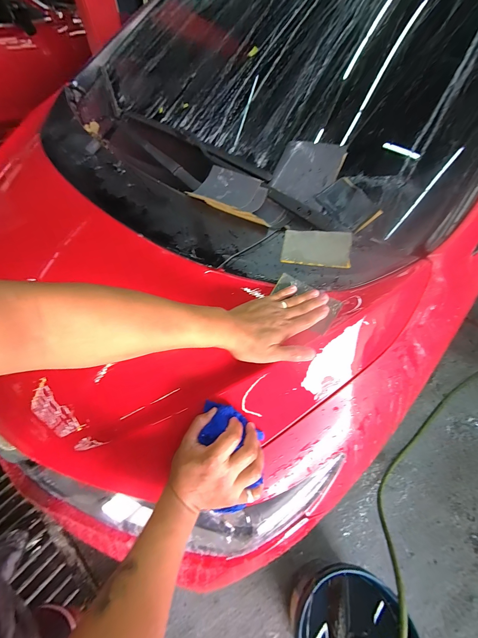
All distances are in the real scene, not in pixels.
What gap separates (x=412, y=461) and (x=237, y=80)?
5.241 ft

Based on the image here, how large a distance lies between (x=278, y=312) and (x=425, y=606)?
1281mm

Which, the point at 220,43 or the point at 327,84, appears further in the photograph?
the point at 220,43

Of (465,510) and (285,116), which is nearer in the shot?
(285,116)

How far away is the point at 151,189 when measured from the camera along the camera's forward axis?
0.631 metres

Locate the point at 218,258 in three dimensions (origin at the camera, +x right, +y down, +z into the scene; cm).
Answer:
(-3.9, -11.4, 49.4)

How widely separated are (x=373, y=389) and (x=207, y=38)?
3.658 ft

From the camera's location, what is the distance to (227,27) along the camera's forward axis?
0.807 meters

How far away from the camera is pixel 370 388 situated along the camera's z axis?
456 millimetres

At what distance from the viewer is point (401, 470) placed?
1.181 metres

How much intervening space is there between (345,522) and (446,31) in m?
1.520

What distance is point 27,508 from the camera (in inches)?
43.84

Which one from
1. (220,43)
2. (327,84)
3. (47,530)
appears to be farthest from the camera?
(47,530)

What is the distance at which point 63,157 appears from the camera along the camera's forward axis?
76.8 cm

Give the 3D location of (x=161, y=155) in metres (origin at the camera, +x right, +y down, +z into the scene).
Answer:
(-0.201, -0.425, 0.685)

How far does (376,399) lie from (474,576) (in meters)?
1.152

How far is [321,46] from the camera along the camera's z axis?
657 millimetres

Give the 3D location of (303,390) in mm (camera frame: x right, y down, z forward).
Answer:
(106, 118, 433)

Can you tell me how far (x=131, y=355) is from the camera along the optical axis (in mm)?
315

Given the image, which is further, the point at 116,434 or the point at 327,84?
the point at 327,84

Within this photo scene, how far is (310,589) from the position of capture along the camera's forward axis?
2.342ft

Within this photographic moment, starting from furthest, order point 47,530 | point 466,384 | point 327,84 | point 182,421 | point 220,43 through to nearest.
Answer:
point 466,384 > point 47,530 > point 220,43 > point 327,84 > point 182,421

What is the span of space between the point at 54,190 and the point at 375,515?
154.8 cm
